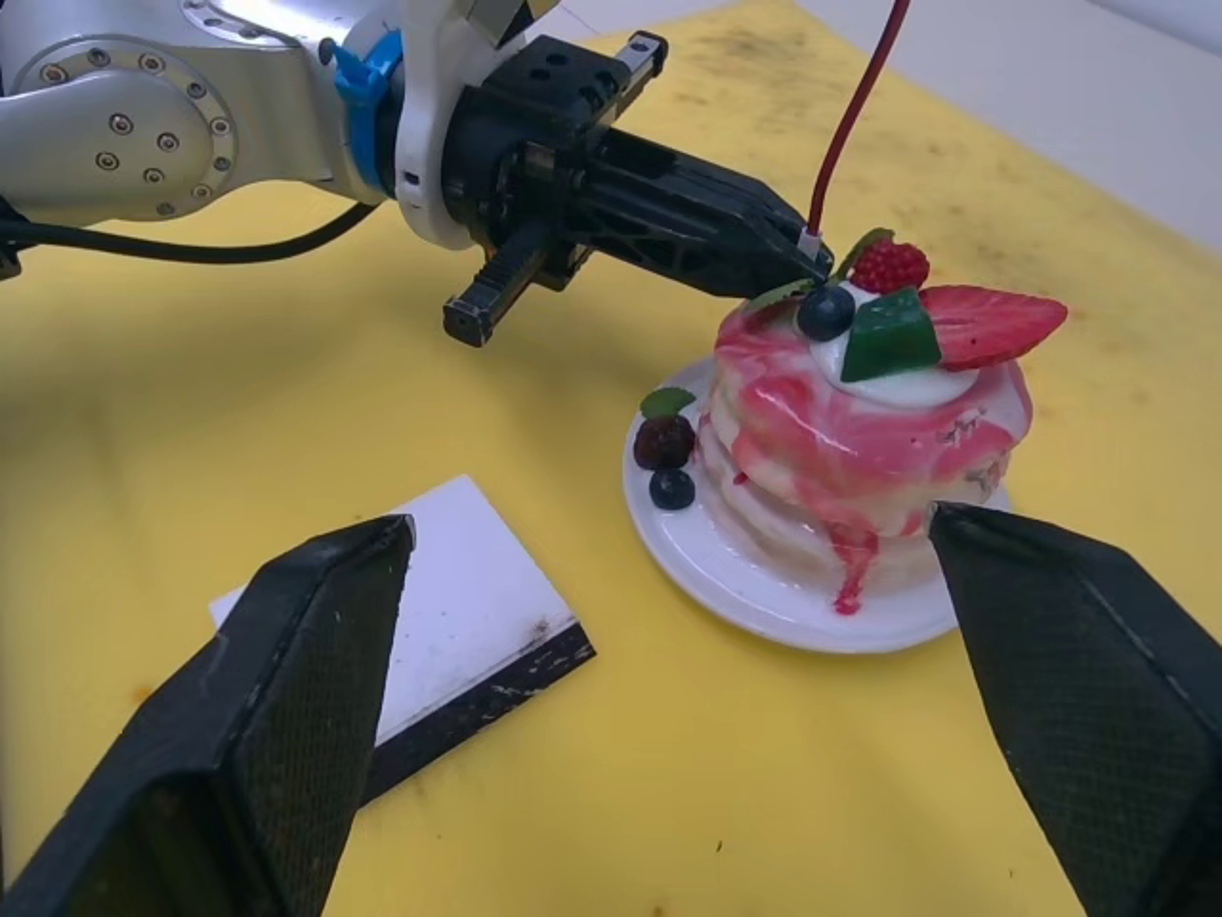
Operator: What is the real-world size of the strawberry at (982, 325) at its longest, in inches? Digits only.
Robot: 1.2
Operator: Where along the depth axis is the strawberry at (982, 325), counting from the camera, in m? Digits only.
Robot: 0.182
